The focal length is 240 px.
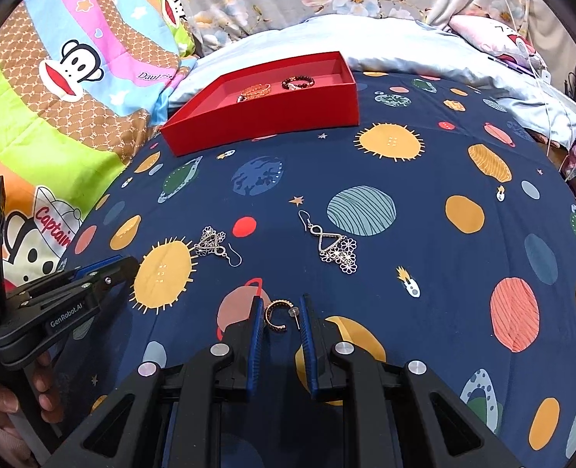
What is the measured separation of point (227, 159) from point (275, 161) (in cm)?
6.0

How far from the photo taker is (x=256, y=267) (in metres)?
0.15

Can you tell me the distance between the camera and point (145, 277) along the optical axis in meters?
0.17

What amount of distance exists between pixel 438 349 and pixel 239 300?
120 mm

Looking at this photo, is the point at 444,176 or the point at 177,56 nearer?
the point at 444,176

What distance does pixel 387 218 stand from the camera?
0.15m

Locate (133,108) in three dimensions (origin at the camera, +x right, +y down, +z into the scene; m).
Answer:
(-0.341, -0.287, 0.399)

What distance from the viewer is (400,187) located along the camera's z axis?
0.17m

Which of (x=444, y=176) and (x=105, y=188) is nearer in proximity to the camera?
(x=444, y=176)

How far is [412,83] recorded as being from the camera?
1.000 feet

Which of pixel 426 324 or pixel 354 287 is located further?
pixel 354 287

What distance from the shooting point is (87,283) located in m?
0.11

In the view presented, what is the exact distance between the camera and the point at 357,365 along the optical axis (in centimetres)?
6.7

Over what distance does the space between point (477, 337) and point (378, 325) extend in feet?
0.20

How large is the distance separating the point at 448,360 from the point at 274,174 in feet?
0.63

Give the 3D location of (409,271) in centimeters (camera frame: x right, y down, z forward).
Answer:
(7.2, 2.1, 12.7)

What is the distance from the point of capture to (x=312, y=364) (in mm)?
72

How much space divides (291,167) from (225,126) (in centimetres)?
10.4

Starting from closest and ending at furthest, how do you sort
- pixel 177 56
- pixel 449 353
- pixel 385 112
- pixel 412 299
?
pixel 449 353 → pixel 412 299 → pixel 385 112 → pixel 177 56

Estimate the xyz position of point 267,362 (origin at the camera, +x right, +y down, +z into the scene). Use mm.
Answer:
(-11, 68, 114)

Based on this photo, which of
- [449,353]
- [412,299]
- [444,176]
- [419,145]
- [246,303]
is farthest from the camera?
[419,145]

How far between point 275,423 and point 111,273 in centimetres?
15.1

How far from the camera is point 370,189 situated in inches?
6.81
